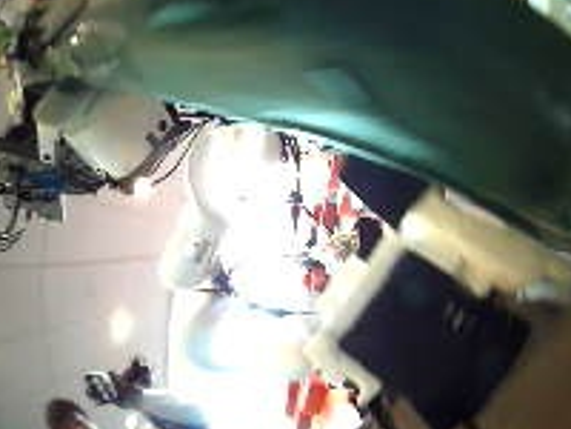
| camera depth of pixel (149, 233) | 2.25 meters |
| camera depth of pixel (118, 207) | 1.76 meters |
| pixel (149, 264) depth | 2.28 meters |
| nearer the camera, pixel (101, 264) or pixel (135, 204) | Pixel (101, 264) |
